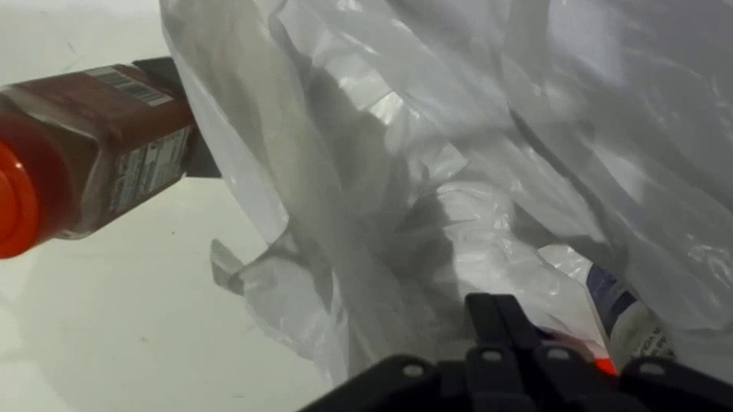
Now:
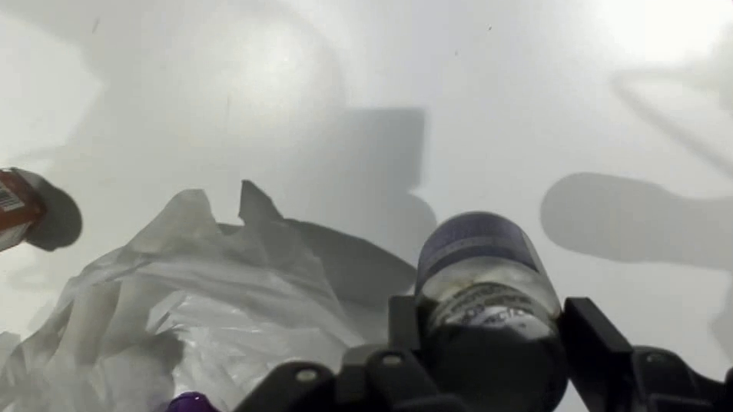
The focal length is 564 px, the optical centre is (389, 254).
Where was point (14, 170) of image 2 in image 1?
[137, 64]
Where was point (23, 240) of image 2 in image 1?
[184, 173]
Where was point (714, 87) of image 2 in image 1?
out of view
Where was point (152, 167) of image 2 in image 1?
out of view
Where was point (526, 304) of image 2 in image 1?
moved
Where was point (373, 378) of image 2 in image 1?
on the gripper
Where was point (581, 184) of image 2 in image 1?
out of view
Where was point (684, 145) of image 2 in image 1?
out of view
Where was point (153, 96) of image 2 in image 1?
out of view
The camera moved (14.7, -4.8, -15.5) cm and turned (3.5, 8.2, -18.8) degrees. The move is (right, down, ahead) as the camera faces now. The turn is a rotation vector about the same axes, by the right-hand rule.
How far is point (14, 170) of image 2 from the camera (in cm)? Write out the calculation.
In image 1: (137, 64)
Lens distortion: small
With the camera's turn undone = (137, 64) rotated by (-3.5, -8.2, 18.8) degrees = (117, 2)
Disparity in y = 2 - 170 = -168 px
Pixels from centre = 2 - 254 = -252 px
Depth = (focal length * move down - pixels from centre * move ahead) / disparity = (564 * (-4.8) - (-252) * (-15.5)) / (-168) = (-2707.2 - 3906) / (-168) = -6613.2 / (-168) = 39.4 cm
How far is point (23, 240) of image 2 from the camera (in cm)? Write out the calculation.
In image 1: (184, 173)
Lens distortion: small
With the camera's turn undone = (184, 173) rotated by (-3.5, -8.2, 18.8) degrees = (126, 125)
Disparity in y = 125 - 240 = -115 px
Pixels from centre = 125 - 254 = -129 px
Depth = (focal length * move down - pixels from centre * move ahead) / disparity = (564 * (-4.8) - (-129) * (-15.5)) / (-115) = (-2707.2 - 1999.5) / (-115) = -4706.7 / (-115) = 40.9 cm
